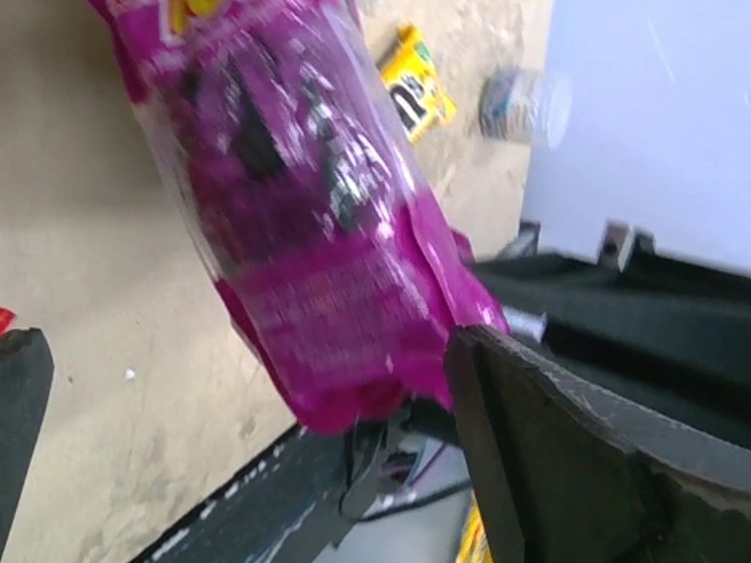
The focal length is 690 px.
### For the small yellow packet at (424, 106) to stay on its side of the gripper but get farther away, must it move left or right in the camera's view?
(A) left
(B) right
B

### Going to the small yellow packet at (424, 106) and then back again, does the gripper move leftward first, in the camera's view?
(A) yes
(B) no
B

